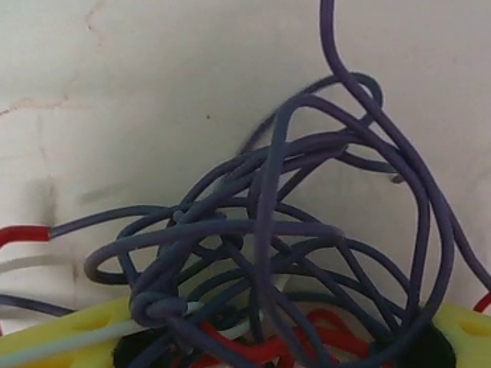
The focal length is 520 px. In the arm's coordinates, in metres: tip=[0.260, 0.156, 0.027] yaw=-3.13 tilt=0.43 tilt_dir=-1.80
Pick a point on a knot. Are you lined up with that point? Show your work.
Knot: pixel (152, 306)
Spot straight below the gripper: (288, 326)
Gap right in the image ≈ -0.022 m
Gap up in the image ≈ 0.009 m
Image right, in the arm's axes = (cos(yaw), sin(yaw)) = (cos(-3.13), sin(-3.13)) = (-1.000, -0.012)
Image up, in the arm's axes = (-sin(yaw), cos(yaw)) = (0.012, -1.000)
Move = gap right * image right + gap up * image up = -0.022 * (-1.000, -0.012) + 0.009 * (0.012, -1.000) = (0.022, -0.009) m
Target = tip + move = (0.260, 0.156) + (0.022, -0.009) = (0.282, 0.147) m
Distance to move = sqrt(0.022^2 + (-0.009)^2) = 0.024 m
Lined up (within 0.02 m)? 0.024 >= 0.02, so no
